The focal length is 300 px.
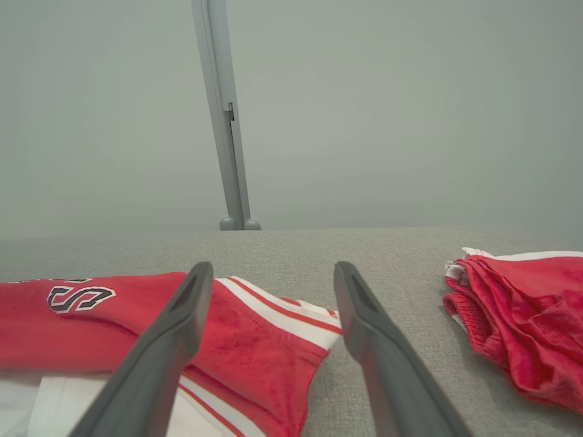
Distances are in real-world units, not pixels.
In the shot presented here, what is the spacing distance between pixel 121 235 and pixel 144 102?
0.343 m

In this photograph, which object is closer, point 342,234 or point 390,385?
point 390,385

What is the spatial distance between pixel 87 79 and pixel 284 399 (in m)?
0.741

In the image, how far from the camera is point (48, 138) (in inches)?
26.52

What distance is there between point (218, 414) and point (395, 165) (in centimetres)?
59.7

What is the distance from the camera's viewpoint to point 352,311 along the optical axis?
8.5 cm

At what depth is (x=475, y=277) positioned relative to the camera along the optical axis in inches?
9.75

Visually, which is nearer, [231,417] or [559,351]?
[231,417]

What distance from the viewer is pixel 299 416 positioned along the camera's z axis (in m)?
0.147

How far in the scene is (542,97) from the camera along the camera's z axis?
580 millimetres

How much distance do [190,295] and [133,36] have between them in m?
0.680

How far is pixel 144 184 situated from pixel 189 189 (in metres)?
0.111

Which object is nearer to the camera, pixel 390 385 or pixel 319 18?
pixel 390 385

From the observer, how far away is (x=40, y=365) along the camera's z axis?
0.177 meters

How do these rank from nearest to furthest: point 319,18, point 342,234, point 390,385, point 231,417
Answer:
1. point 390,385
2. point 231,417
3. point 342,234
4. point 319,18

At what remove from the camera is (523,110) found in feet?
1.942

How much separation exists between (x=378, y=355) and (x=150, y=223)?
80.1 centimetres

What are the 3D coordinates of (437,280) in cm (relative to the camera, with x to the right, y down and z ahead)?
(14.5, 6.2, 30.6)

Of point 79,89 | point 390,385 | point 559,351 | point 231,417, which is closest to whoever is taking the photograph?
point 390,385

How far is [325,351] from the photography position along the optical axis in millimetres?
158

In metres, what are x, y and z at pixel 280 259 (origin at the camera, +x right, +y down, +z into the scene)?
(-0.013, 0.047, 0.343)

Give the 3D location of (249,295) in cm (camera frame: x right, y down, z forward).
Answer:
(-2.7, 4.9, 18.6)

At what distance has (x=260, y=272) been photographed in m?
0.318
